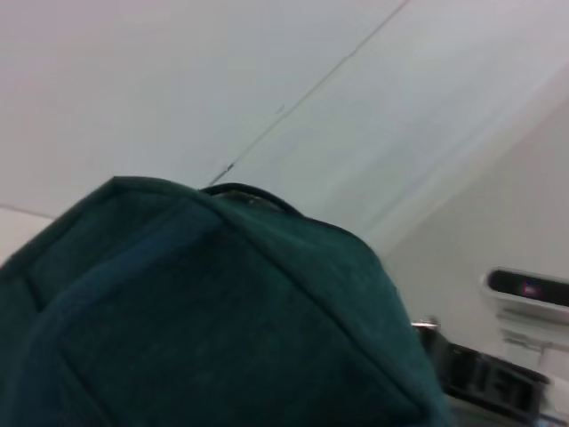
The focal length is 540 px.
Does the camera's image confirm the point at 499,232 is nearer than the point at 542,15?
No

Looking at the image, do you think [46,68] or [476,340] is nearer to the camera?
[46,68]

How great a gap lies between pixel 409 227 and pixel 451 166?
30.2 cm

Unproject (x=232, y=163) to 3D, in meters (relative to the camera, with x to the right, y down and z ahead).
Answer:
(-0.054, -0.062, 0.634)

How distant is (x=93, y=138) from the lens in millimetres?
459

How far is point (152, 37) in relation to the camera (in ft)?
1.36

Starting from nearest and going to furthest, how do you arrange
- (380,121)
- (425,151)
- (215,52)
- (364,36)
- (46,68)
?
1. (46,68)
2. (215,52)
3. (364,36)
4. (380,121)
5. (425,151)

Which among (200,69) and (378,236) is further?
(378,236)

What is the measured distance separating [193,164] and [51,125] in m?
0.18

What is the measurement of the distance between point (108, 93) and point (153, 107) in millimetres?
50

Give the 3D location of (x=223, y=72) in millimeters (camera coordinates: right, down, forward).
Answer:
(-51, -131, 497)

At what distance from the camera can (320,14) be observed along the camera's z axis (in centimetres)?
51.6

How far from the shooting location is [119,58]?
16.17 inches

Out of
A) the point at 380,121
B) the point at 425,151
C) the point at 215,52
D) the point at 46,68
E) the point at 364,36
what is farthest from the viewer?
the point at 425,151

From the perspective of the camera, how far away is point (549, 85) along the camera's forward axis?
50.08 inches

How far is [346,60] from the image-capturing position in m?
0.61

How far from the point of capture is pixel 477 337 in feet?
4.97

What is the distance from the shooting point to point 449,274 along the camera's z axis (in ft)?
5.11

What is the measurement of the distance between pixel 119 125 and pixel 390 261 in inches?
48.83

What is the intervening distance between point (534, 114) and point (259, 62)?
3.728ft

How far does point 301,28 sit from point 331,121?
0.648ft

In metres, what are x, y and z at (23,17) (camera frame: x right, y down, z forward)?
(-0.158, -0.123, 0.338)

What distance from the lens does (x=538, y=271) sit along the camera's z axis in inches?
59.17
